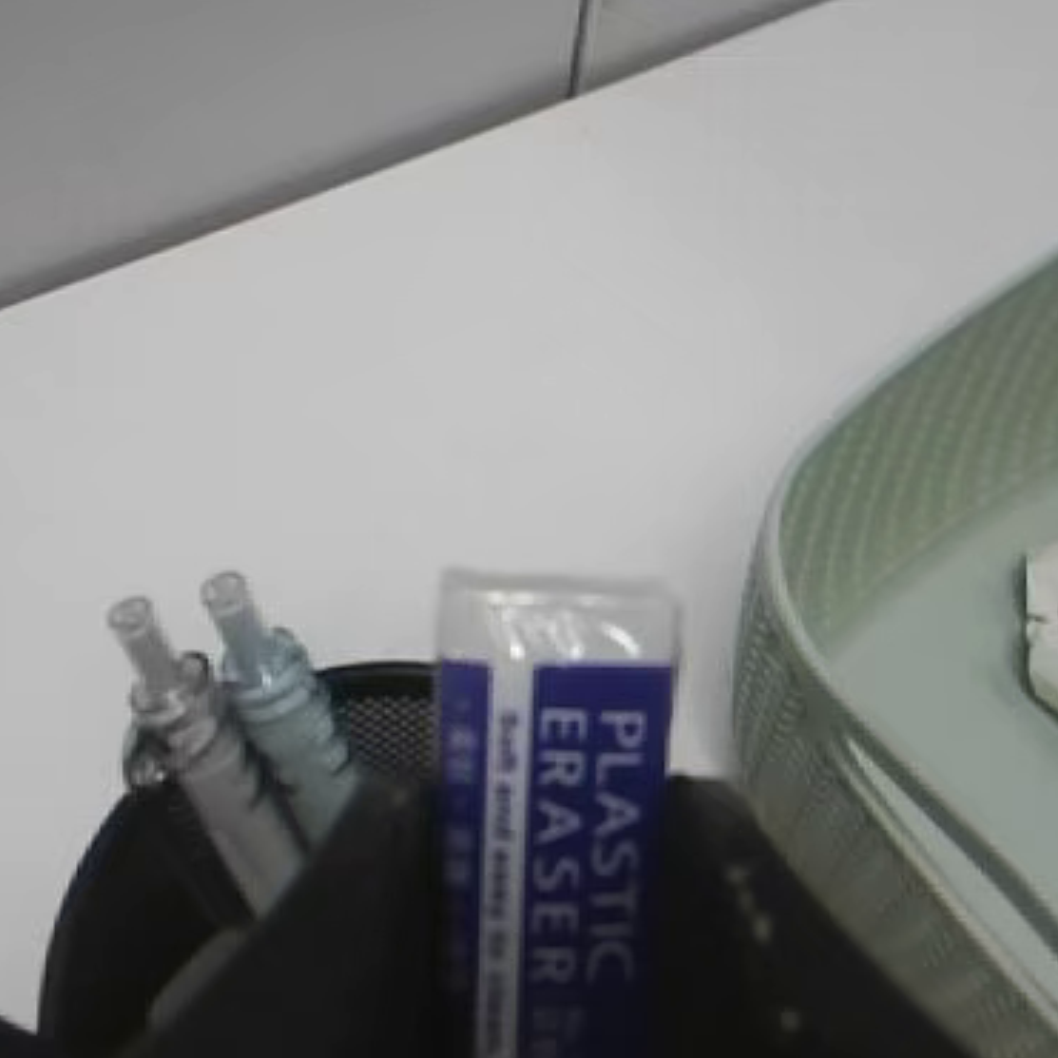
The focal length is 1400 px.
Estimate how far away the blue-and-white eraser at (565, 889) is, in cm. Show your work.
True span: about 1.5 cm
Endpoints: (443, 883), (645, 894)
Span in pixels = sqrt((645 - 443)^2 + (894 - 883)^2) = 202 px
Depth = focal length * true span / span in pixels = 1400 * 1.5 / 202 = 10.4 cm
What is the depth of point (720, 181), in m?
0.379
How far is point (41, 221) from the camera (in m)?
0.340
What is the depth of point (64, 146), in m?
0.327
